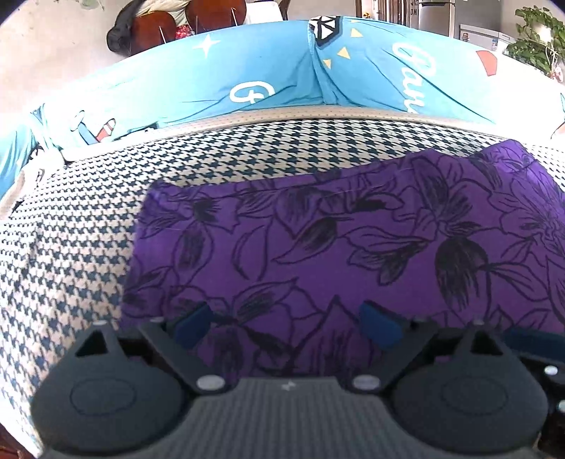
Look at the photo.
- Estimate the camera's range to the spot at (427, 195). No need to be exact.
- Somewhere near 21 cm.
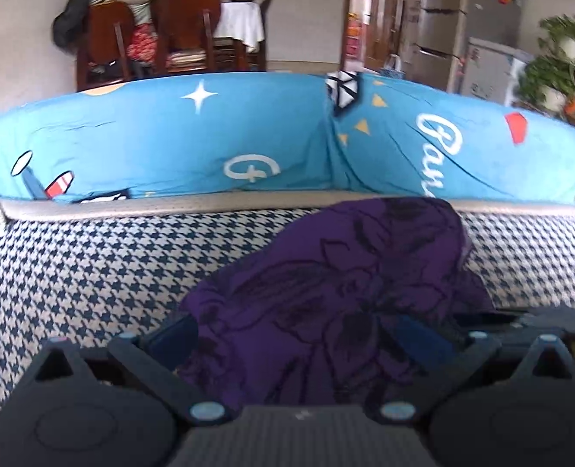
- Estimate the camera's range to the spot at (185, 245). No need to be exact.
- Somewhere near 39 cm.
